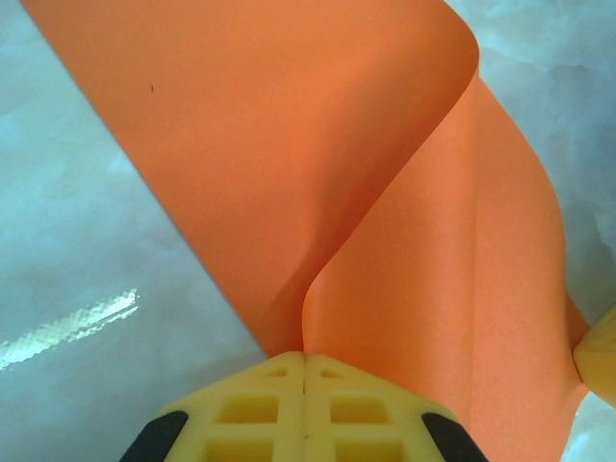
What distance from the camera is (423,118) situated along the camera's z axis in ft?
0.37

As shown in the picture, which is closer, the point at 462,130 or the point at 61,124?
the point at 61,124

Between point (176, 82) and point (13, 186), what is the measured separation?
0.04 meters

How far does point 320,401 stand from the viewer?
0.07 metres

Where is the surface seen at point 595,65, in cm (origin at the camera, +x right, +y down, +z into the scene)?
(10.8, -6.2, 13.8)

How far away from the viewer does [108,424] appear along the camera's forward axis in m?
0.09

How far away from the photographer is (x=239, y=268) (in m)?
0.10

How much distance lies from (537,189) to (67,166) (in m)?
0.14

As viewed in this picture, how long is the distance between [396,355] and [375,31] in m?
0.09

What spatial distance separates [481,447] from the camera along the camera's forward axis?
0.11 meters

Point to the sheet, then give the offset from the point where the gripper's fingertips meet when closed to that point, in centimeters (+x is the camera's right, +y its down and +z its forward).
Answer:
(289, 145), offset (-0.4, -5.8, 0.8)

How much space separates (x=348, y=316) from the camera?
0.323 ft

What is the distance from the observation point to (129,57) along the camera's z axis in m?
0.09

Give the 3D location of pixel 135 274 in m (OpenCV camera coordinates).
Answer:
(-0.040, 0.010, 0.090)

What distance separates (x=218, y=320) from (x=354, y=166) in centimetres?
5.6

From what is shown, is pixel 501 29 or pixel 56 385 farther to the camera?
pixel 501 29

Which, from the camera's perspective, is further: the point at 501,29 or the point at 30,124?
the point at 501,29

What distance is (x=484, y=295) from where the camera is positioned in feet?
0.38
